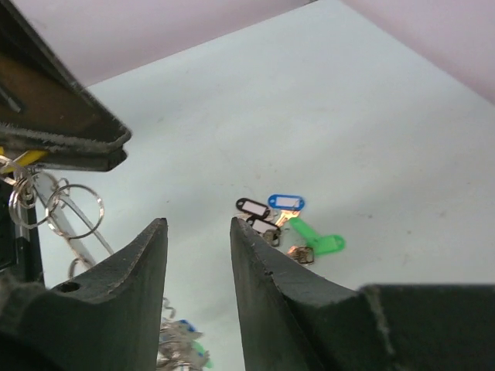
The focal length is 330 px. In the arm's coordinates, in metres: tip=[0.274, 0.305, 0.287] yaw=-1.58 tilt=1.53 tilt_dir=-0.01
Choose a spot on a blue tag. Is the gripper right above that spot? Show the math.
Blue tag: at (280, 201)
Going straight down, the gripper lands at: (234, 348)
Error right in the image ≈ 0.075 m
Error up in the image ≈ 0.182 m
Image right, in the arm's axes = (cos(yaw), sin(yaw)) = (cos(-1.58), sin(-1.58)) = (-0.009, -1.000)
Image up, in the arm's axes = (-sin(yaw), cos(yaw)) = (1.000, -0.009)
Move = error right * image right + error up * image up = 0.075 * (-0.009, -1.000) + 0.182 * (1.000, -0.009) = (0.181, -0.077) m
New position = tip + move = (0.274, 0.305) + (0.181, -0.077) = (0.455, 0.228) m
Distance to move = sqrt(0.181^2 + (-0.077)^2) = 0.197 m
Lined up (within 0.02 m)? 0.197 >= 0.02, so no
